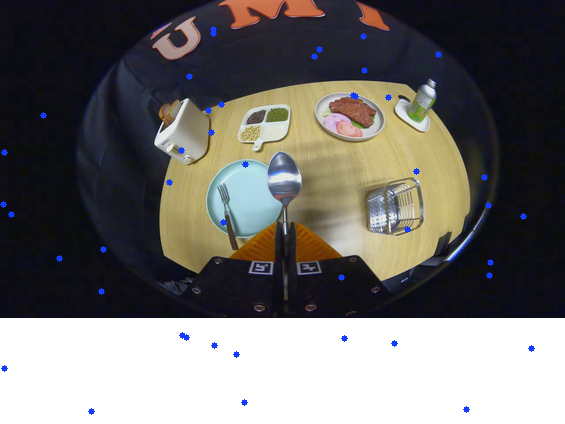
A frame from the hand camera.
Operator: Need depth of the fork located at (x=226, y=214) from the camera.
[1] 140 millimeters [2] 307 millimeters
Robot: [2]
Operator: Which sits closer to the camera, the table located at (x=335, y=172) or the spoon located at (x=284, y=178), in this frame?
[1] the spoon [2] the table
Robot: [1]
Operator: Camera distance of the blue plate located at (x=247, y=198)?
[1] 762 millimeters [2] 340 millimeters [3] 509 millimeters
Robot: [2]
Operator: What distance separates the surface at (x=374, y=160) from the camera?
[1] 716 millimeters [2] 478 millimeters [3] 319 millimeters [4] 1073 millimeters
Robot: [3]
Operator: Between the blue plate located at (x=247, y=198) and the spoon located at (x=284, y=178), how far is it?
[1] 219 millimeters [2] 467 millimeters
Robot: [1]
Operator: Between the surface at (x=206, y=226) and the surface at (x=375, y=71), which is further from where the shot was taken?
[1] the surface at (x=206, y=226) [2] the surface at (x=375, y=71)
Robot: [2]
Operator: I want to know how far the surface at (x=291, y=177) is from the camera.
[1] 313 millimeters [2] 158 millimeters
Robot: [2]
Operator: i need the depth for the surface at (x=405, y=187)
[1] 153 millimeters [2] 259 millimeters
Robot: [2]
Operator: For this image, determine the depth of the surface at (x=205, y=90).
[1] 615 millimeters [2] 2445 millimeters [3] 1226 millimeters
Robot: [1]
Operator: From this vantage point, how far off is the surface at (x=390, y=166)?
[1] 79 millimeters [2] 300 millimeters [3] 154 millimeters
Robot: [2]
